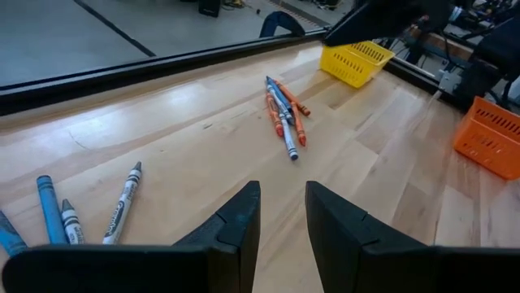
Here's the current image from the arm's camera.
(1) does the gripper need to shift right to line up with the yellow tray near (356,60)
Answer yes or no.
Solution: yes
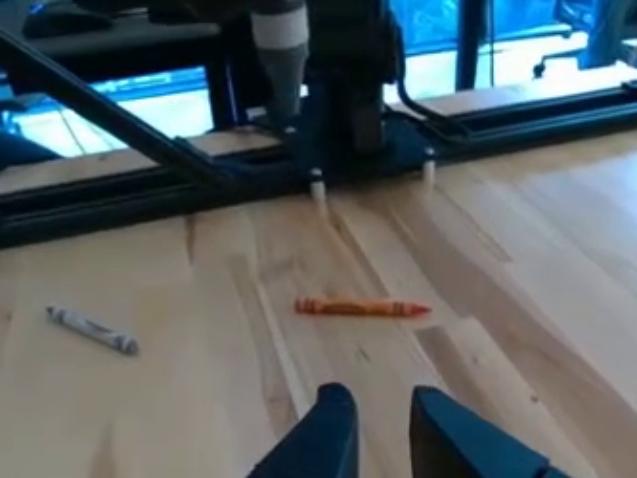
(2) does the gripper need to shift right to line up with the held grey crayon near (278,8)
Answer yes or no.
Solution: no
